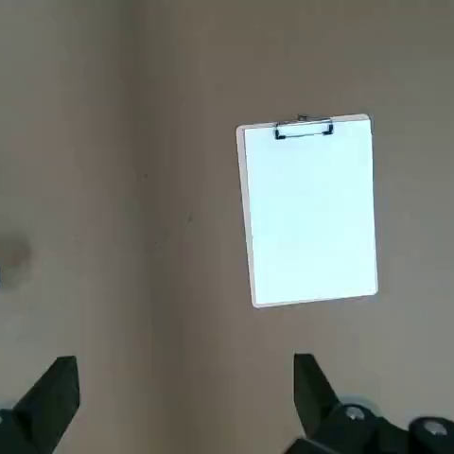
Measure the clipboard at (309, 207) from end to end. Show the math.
Actual size ≈ 31.3 cm
Opposite edges: (302, 115), (317, 300)
Apparent size = √((317 − 302)² + (300 − 115)²) = 186 px
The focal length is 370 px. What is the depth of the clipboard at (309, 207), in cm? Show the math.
Distance = focal length × actual size ÷ apparent size = 370 × 31.3 ÷ 186 = 62.3 cm
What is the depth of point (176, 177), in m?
0.606
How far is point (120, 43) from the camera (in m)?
0.580
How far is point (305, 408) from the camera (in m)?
0.119
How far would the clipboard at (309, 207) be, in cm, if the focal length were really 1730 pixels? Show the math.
Distance = focal length × actual size ÷ apparent size = 1730 × 31.3 ÷ 186 = 291.1 cm
